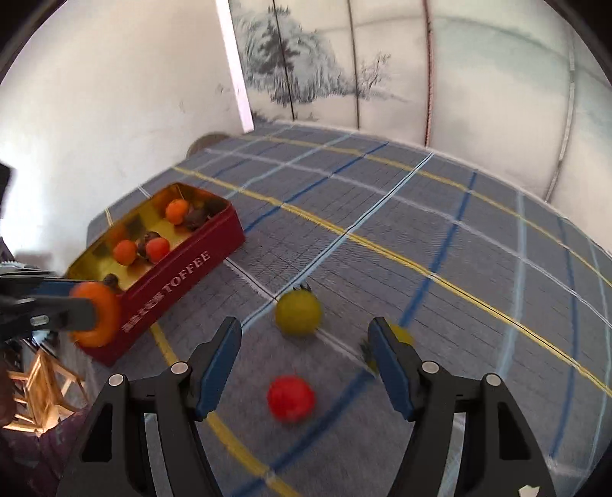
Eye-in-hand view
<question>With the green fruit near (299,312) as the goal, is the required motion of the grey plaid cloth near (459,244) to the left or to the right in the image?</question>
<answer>left</answer>
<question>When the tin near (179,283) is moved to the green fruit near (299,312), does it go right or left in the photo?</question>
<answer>right</answer>
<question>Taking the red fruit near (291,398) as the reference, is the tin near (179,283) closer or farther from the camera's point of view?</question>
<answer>farther</answer>
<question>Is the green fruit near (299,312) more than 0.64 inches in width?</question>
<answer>yes</answer>
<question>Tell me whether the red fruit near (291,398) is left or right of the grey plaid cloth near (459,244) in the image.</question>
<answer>left</answer>
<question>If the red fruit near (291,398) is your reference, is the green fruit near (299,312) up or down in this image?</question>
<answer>up</answer>
